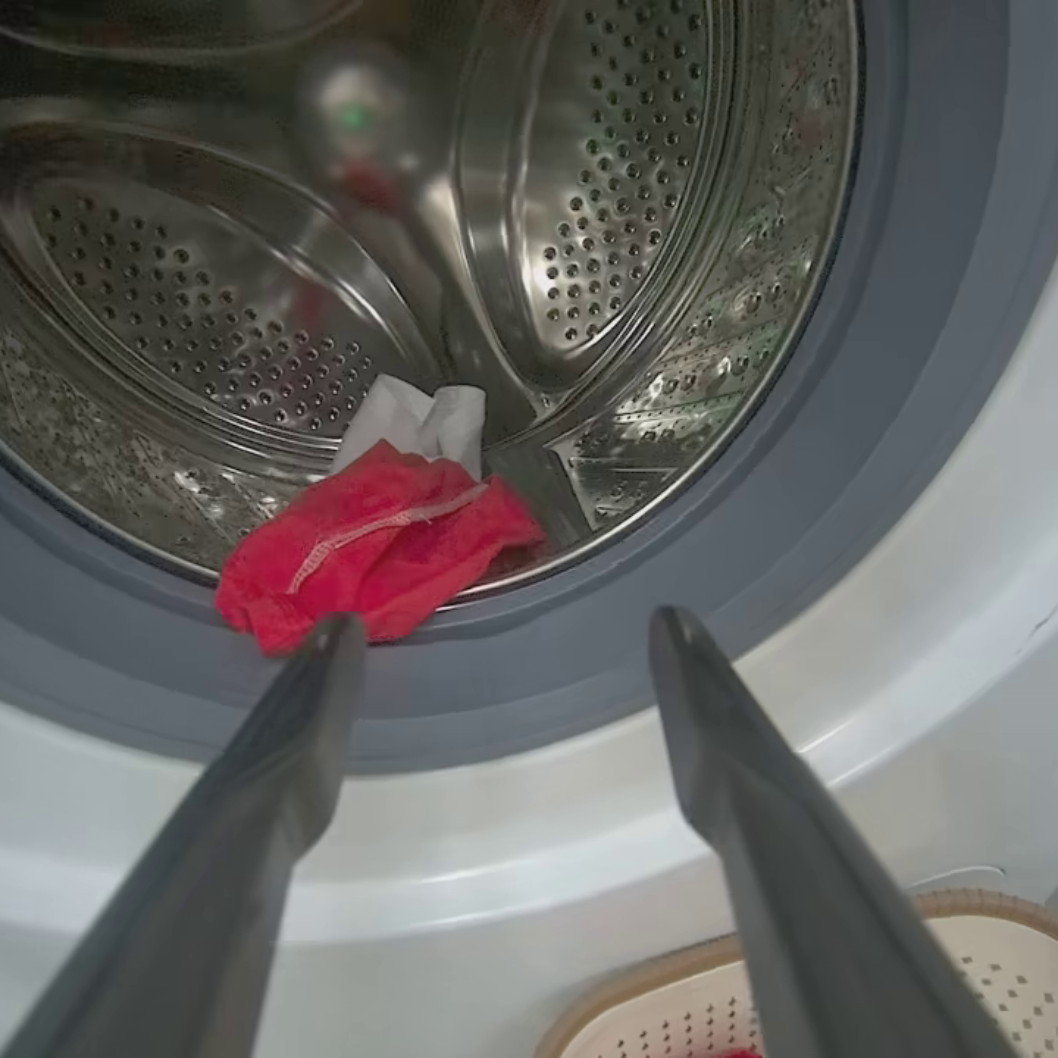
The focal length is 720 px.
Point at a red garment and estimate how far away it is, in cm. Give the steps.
Position in the image: (390, 534)
Edges: (318, 482), (417, 623)
Apparent span = √((417 - 318)² + (623 - 482)²) = 172 px
Actual span ≈ 7.7 cm
Depth = focal length × actual span / apparent span = 720 × 7.7 / 172 = 32.2 cm
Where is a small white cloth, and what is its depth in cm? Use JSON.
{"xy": [422, 423], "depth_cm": 44.7}
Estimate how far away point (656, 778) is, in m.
0.29
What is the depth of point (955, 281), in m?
0.18
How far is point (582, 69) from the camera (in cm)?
43.8
